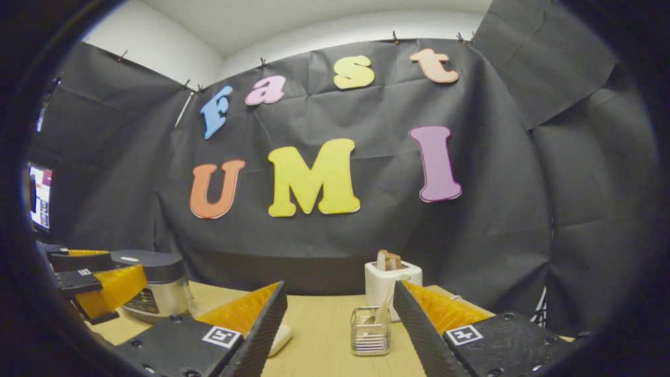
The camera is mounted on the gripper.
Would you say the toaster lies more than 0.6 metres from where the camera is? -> No
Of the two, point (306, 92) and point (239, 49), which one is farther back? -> point (239, 49)
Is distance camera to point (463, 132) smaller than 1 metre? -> Yes
